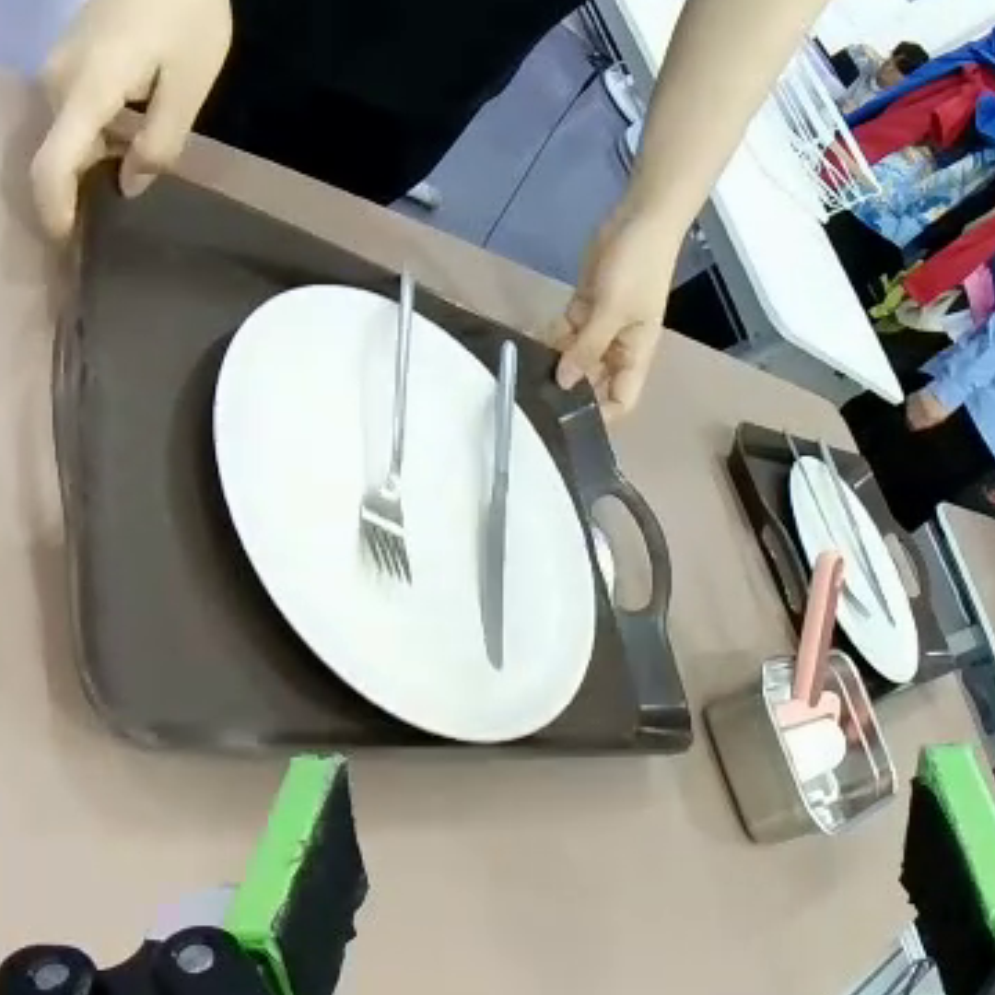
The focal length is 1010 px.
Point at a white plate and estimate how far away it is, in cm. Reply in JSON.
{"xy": [305, 385], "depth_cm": 48.4}
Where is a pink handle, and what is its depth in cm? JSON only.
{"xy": [827, 614], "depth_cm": 69.7}
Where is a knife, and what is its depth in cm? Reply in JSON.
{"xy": [507, 352], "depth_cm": 63.6}
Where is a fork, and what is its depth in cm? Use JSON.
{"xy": [380, 512], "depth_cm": 49.7}
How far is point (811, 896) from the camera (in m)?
0.681
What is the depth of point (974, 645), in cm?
208.7
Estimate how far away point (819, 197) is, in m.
1.940
